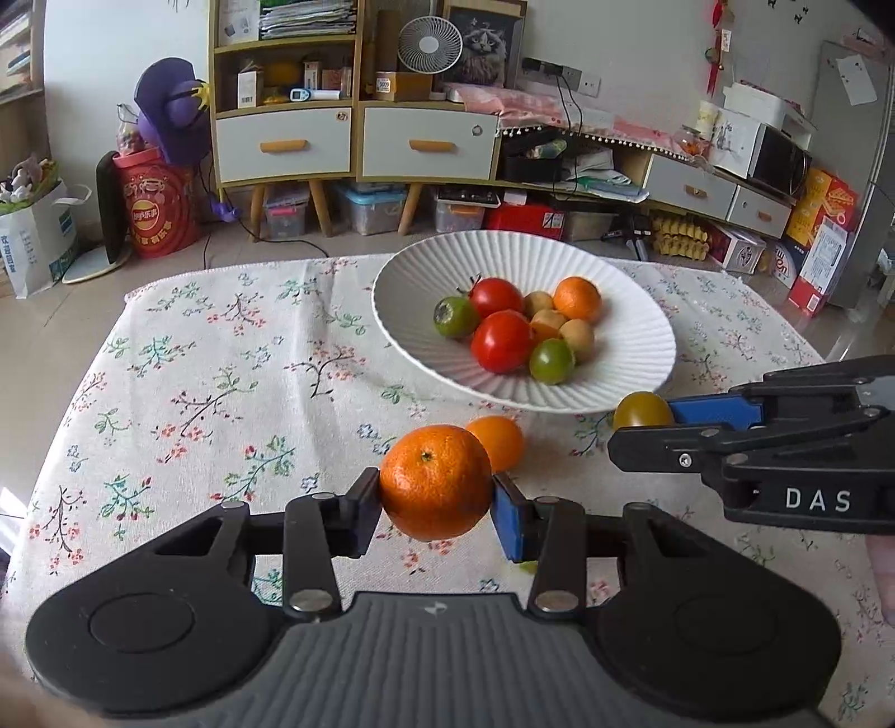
**How wide is the orange mandarin where the fingers would close on it? (in centimetres) Tell me briefly.**
Looks like 4 cm.

**Any idea how far the drawer cabinet at pixel [358, 146] is from the white ribbed plate at pixel [632, 364]? (in centimetres) Tell me briefly.**
About 99 cm, straight-line.

**Could you tell me how far apart the red bin at pixel [163, 208] and the floral cloth at pixel [224, 381] really are? (in centimetres) Tell me briefly.**
The distance is about 109 cm.

**How far away does the orange mandarin sit from the point where this was shot? (in centimetres) Tell me briefly.**
The camera is 13 cm from the orange mandarin.

